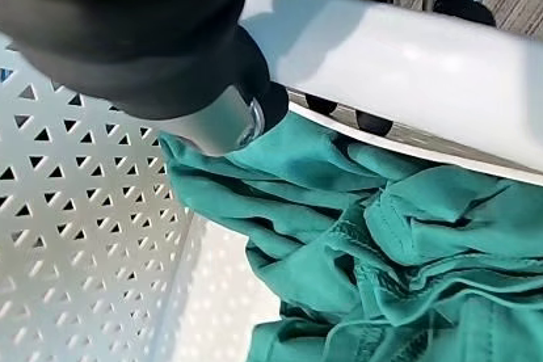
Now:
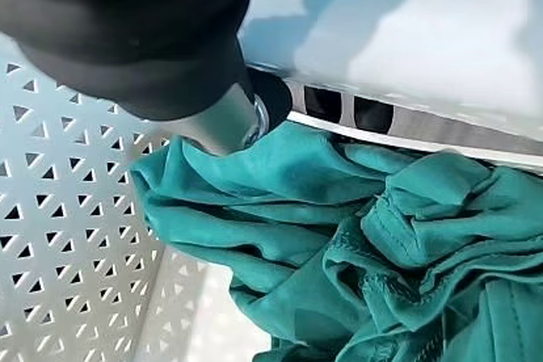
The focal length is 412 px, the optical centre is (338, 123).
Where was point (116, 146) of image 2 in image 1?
hidden
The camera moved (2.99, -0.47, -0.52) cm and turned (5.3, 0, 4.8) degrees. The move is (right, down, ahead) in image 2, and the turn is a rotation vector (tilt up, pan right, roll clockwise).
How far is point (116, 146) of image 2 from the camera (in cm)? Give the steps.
Same point in image 1: hidden, so can't triangulate
Depth by eye ≈ 22.0 cm
